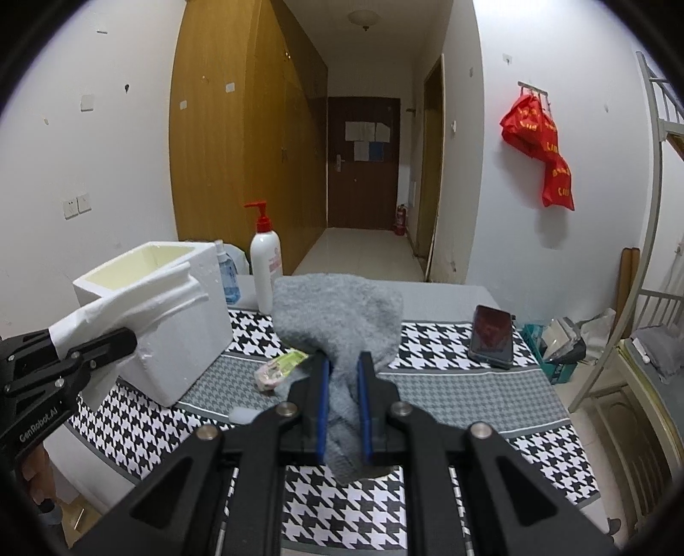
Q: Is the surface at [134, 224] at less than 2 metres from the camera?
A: yep
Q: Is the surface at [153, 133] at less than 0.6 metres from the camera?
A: nope
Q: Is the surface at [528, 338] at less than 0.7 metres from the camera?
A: nope
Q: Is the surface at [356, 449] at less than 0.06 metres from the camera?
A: nope
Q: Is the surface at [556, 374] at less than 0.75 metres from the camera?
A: nope
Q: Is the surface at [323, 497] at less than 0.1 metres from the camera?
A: nope
